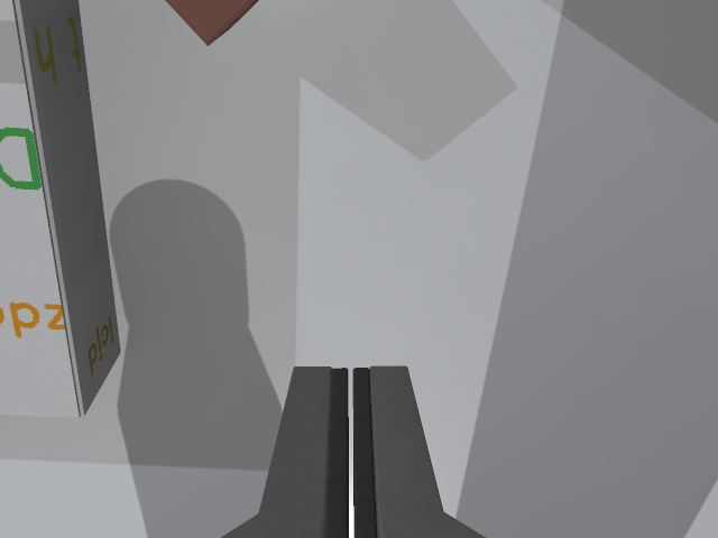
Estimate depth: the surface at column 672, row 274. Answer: Approx. 19.8 centimeters.
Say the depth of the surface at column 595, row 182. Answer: Approx. 18.6 centimeters.
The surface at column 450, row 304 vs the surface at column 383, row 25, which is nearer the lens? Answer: The surface at column 383, row 25.
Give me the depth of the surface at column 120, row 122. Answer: Approx. 17.9 centimeters.
